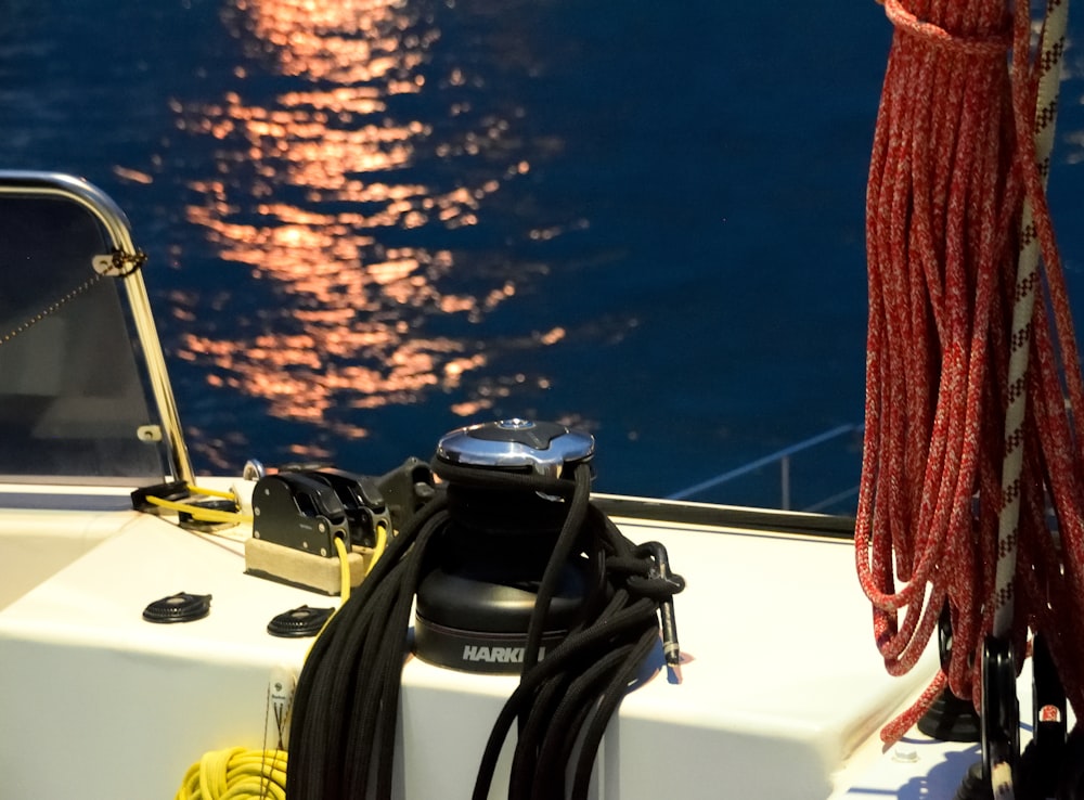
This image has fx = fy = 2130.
- The chrome winch top — depth?
- around 1.93 m
- The black winch drum — depth?
- around 1.96 m
- I'm about to grab the black winch drum. How wide is it?
- around 0.15 m
- how long is the thing, the black winch drum
- around 0.23 m
- How long is the chrome winch top, measured along its longest visible side?
- around 0.14 m
